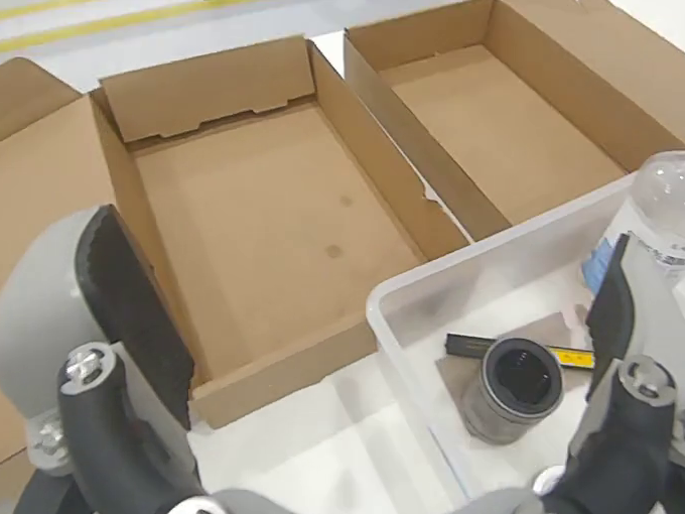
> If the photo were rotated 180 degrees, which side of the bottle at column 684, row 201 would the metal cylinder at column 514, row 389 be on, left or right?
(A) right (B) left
A
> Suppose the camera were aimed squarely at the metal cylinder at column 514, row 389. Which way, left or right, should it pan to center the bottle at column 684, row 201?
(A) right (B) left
A
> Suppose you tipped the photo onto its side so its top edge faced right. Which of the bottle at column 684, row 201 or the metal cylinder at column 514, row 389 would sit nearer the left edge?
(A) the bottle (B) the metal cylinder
B
